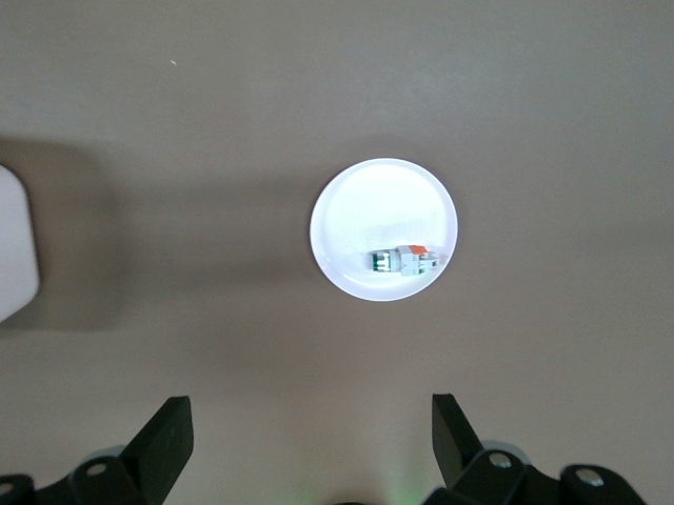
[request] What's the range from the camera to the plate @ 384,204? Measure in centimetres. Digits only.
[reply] 51.1
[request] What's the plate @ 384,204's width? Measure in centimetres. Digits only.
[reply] 18.5
